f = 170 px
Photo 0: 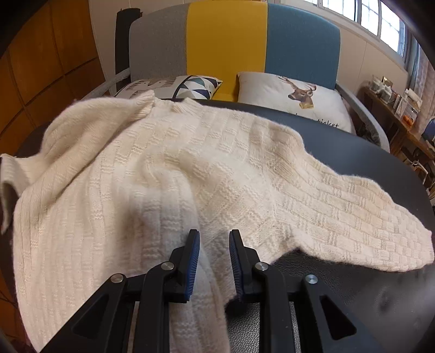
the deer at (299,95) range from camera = 49.2 cm.
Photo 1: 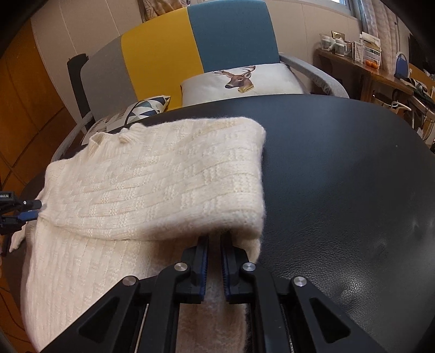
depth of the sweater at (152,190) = 16.0 cm.
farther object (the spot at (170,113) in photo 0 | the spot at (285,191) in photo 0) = The spot at (170,113) in photo 0.
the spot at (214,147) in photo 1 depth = 15.1 cm.
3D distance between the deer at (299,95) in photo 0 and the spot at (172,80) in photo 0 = 52.7 cm.
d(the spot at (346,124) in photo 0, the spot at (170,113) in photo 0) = 63.2 cm.
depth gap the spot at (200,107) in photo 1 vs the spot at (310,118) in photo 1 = 8.4 cm.
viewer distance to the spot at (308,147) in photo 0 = 23.3 cm.
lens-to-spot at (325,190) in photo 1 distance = 14.2 cm.
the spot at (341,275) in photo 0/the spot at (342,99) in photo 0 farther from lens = The spot at (342,99) in photo 0.
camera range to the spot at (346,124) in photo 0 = 45.8 cm.
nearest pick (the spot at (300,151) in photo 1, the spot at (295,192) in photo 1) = The spot at (295,192) in photo 1.
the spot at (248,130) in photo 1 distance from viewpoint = 16.1 cm.
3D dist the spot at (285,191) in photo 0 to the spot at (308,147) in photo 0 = 11.6 cm.
